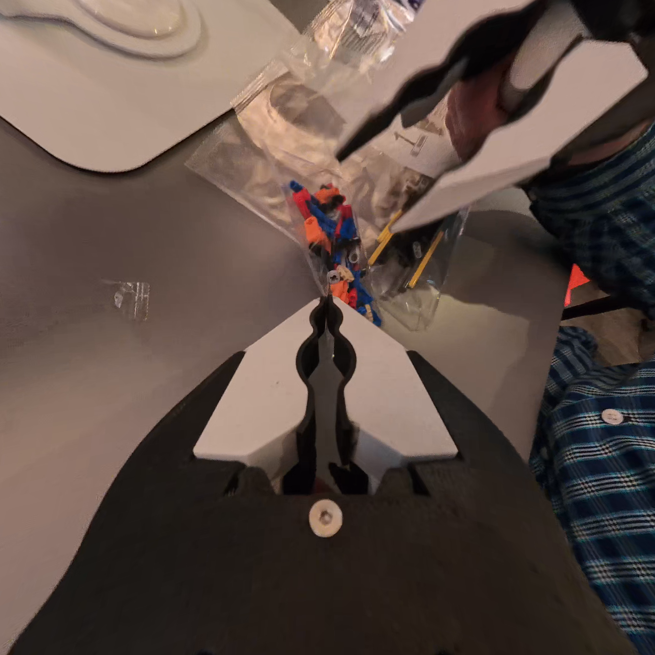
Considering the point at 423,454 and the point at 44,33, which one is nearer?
the point at 423,454

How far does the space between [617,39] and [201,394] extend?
0.634ft

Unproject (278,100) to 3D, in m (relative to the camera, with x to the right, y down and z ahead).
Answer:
(-0.038, -0.175, 0.212)

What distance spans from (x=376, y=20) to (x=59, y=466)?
0.38 m

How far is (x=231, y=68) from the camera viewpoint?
0.20 metres

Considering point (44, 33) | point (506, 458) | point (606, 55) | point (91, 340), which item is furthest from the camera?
point (44, 33)

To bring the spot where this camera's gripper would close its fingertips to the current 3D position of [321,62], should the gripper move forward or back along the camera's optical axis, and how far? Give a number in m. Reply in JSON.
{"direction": "forward", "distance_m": 0.065}

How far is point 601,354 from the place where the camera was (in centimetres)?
165.1

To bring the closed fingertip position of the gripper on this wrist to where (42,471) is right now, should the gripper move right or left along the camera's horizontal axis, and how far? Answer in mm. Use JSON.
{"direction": "left", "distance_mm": 120}

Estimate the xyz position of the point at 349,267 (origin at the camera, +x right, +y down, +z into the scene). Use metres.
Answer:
(0.013, -0.035, 0.163)

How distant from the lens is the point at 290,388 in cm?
8.0

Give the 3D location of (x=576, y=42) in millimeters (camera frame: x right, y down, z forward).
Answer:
(92, -105, 101)

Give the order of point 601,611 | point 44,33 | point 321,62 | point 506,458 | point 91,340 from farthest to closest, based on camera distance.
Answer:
point 321,62, point 44,33, point 91,340, point 506,458, point 601,611

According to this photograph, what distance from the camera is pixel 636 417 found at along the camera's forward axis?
0.18 metres

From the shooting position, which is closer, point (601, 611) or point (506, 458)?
point (601, 611)

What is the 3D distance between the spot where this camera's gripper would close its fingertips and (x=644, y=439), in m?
0.22

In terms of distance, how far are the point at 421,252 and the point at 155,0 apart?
25.2 cm

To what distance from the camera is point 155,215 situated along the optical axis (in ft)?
0.52

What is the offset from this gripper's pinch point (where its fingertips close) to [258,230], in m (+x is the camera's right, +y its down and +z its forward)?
(-0.046, -0.049, 0.030)

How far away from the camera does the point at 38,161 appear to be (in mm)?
143

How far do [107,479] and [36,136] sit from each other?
0.18m

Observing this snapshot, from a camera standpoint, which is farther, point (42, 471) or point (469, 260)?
point (469, 260)

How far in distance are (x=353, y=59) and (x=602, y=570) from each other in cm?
39.8

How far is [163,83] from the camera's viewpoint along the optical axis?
0.18 meters

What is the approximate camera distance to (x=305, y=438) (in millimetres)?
71

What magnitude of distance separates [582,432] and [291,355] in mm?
230

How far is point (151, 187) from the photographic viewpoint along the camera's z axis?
0.16 meters
